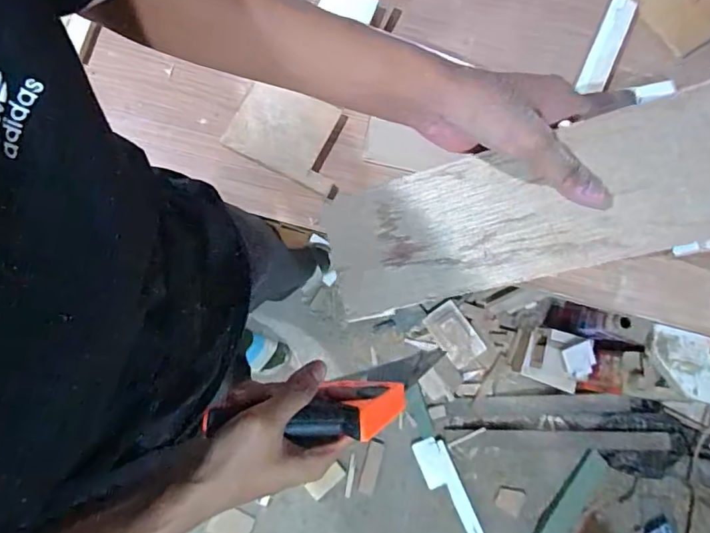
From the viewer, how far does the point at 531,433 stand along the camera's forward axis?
139.5 centimetres

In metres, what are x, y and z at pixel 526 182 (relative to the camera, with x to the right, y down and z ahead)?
(0.118, -0.060, 0.356)

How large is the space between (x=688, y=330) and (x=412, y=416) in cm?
77.1

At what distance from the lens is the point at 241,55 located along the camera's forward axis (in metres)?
0.340

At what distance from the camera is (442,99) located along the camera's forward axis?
0.327 meters

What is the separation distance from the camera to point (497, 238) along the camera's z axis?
0.360 metres

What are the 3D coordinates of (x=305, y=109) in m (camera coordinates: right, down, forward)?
(-0.075, -0.231, 0.717)

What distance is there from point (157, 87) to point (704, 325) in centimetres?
86.3

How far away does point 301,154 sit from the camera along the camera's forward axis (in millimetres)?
724

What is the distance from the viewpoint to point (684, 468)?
1.401 metres

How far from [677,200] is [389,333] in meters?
1.109

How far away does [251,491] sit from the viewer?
1.127ft

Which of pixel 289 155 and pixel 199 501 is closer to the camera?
pixel 199 501

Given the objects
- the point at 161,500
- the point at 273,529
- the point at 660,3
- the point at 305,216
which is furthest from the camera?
the point at 273,529

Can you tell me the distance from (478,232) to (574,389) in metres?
1.196

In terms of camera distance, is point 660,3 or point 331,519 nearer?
point 660,3

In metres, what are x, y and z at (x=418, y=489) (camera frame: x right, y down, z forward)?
(0.157, 0.568, 1.363)

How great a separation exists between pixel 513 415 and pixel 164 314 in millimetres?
1201

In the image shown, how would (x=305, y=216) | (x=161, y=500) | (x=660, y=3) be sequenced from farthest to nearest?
(x=660, y=3), (x=305, y=216), (x=161, y=500)

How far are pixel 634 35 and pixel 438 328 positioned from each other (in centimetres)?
81.2

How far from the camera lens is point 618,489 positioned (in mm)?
1376

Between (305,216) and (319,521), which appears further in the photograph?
(319,521)

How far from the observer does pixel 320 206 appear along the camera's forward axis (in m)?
0.724
